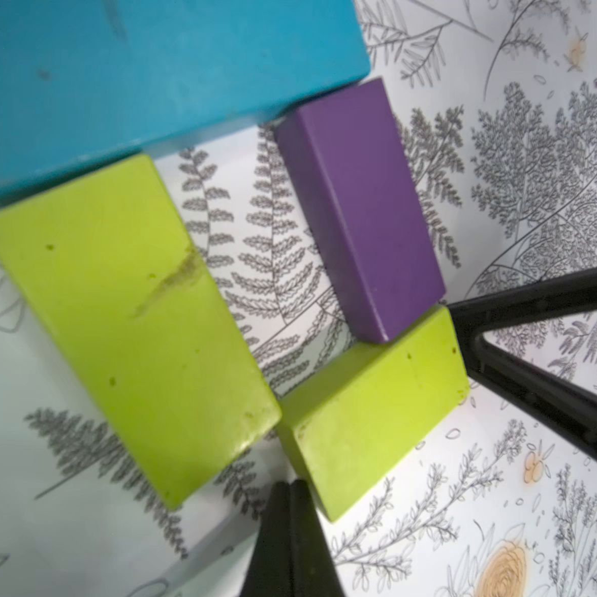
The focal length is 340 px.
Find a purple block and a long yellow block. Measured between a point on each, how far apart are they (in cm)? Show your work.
Purple block: at (338, 140), depth ~ 8.3 cm
Long yellow block: at (94, 250), depth ~ 6.1 cm
Difference in the image plane ~ 5.5 cm
Depth difference = 8.3 - 6.1 = 2.2 cm
Distance = sqrt(difference in the image plane**2 + depth difference**2) = sqrt(5.5**2 + 2.2**2) = 5.9 cm
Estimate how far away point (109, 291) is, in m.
0.062
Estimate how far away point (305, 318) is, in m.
0.098
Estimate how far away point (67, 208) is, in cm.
5.8
